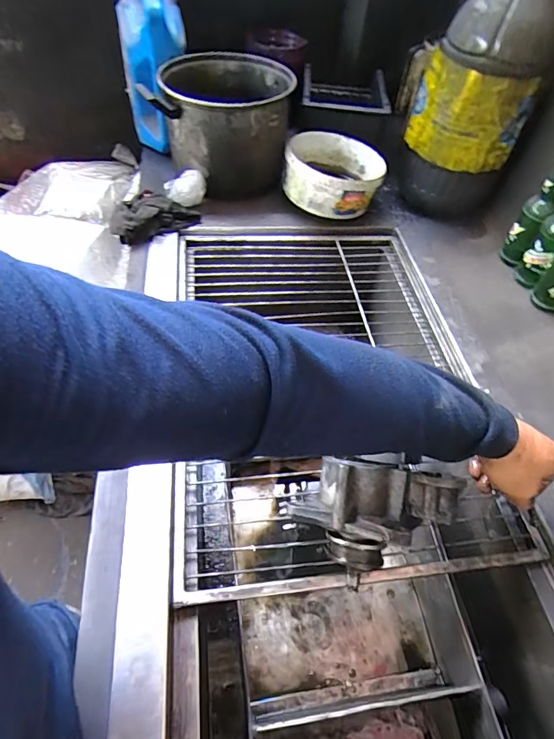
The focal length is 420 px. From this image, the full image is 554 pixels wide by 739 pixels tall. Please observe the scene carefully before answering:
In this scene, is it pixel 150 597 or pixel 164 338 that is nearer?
pixel 164 338

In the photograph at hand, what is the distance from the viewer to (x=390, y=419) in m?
0.329

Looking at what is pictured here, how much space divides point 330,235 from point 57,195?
835 mm

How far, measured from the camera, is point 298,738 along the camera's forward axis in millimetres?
531

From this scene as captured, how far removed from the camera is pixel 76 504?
1.352 meters

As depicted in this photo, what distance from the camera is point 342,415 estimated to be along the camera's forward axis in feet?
1.021

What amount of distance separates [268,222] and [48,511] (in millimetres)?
1137

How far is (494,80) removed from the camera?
66.6 centimetres

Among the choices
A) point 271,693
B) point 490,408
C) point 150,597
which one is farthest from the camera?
point 271,693

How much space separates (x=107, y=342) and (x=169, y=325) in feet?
0.134

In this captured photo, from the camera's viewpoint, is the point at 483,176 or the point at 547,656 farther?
the point at 483,176

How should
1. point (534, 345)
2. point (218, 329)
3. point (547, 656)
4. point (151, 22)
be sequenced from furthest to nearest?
point (151, 22) > point (534, 345) > point (547, 656) > point (218, 329)

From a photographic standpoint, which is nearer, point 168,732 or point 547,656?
point 168,732

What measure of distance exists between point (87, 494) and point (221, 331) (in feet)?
4.345

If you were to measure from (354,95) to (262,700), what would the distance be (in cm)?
127.8

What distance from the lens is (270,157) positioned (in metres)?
0.840

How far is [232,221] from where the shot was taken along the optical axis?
82.9cm

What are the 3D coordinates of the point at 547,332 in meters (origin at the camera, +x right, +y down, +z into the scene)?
(0.438, -0.061, 0.690)

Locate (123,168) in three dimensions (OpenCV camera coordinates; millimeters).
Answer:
(-453, -593, 1228)

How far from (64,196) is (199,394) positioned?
1208mm

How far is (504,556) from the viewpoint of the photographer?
1.642 feet

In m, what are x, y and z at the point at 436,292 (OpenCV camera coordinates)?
(0.286, -0.139, 0.761)

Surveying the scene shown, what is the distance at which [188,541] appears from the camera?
496 millimetres
